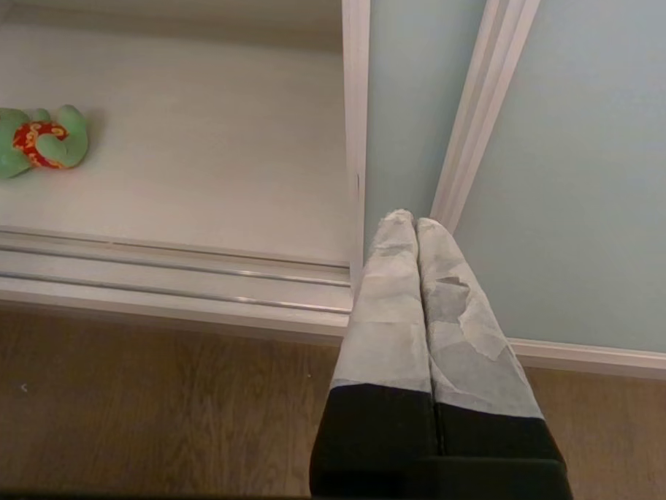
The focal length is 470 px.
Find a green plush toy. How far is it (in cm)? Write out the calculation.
Location: (4, 142)
Endpoints: (10, 109), (13, 175)
Apparent span = √((13 − 10)² + (175 − 109)²) = 66 px
Physical span ≈ 9.7 cm
Depth = focal length × physical span / apparent span = 470 × 9.7 / 66 = 69.1 cm
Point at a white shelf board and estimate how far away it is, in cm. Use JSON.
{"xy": [211, 172], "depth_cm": 73.2}
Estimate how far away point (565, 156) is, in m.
0.306
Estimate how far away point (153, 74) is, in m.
0.815
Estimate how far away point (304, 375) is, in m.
0.676
